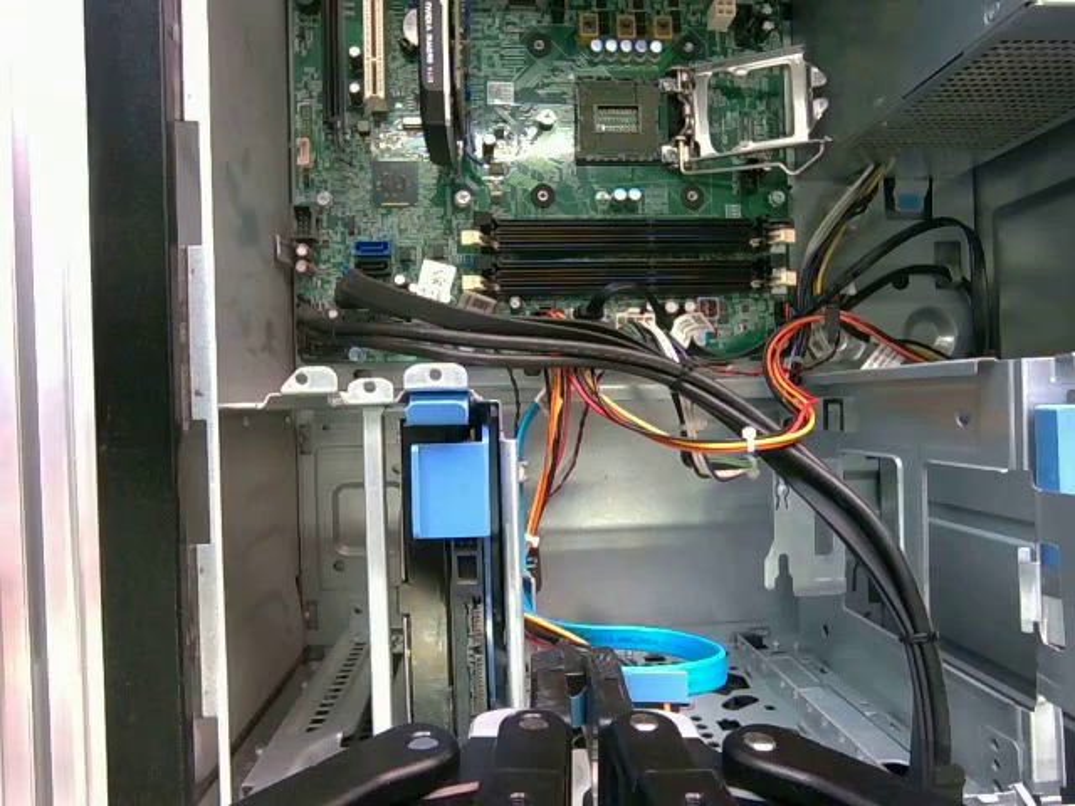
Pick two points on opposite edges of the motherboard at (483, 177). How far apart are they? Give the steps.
Real size ~ 24.3 cm
Edge pixels: (293, 177), (786, 177)
Apparent size = 786 - 293 = 493 px
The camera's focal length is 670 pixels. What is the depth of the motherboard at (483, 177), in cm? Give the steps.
Distance = focal length * real size / apparent size = 670 * 24.3 / 493 = 33.0 cm
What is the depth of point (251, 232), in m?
0.267
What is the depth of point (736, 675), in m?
0.307
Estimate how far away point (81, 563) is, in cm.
32.6
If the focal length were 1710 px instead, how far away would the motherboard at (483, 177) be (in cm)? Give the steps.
Distance = focal length * real size / apparent size = 1710 * 24.3 / 493 = 84.3 cm
